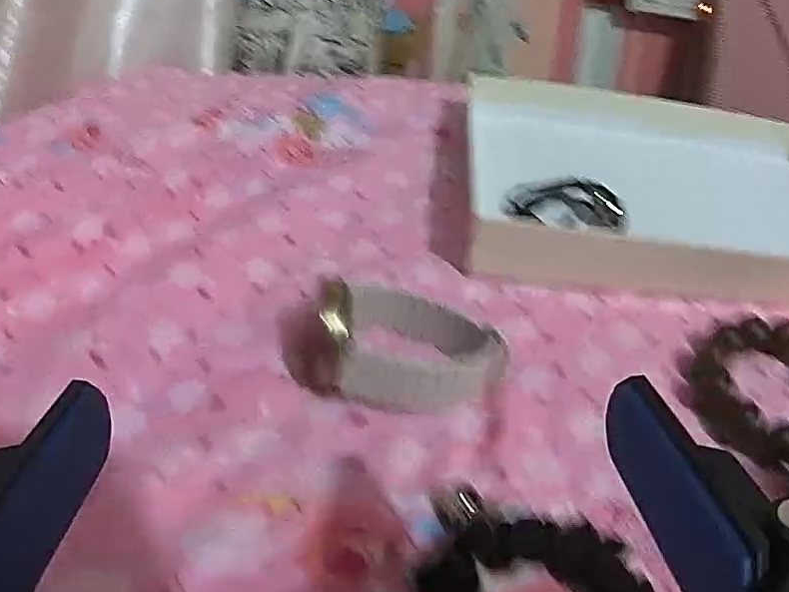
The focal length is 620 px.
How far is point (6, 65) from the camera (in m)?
0.452
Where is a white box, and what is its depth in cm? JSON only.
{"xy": [740, 207], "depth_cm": 38.2}
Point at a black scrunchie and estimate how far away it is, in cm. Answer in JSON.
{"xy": [590, 563], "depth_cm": 15.4}
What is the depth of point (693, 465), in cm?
7.5
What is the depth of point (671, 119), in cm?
47.4
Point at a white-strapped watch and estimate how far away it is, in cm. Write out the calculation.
Position in the image: (380, 378)
Opposite edges: (312, 330), (498, 375)
Span in pixels = √((498 - 312)² + (375 - 330)²) = 191 px
Physical span ≈ 7.2 cm
Depth = focal length × physical span / span in pixels = 620 × 7.2 / 191 = 23.4 cm
